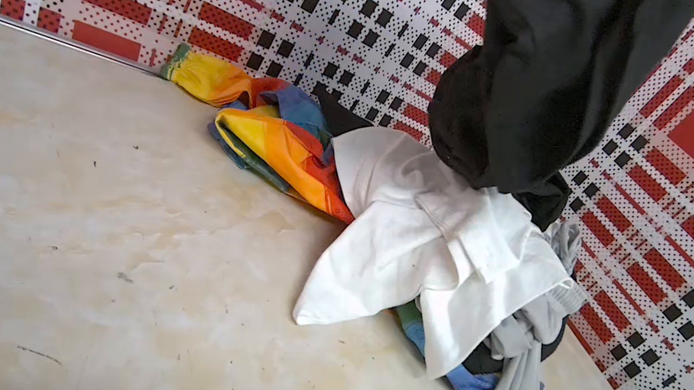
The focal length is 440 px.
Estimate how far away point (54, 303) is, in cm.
27.5
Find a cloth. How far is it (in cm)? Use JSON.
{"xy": [273, 139], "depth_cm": 45.0}
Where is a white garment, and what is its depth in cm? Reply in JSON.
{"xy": [445, 243], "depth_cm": 41.8}
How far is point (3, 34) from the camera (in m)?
0.41
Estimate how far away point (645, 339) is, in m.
0.71
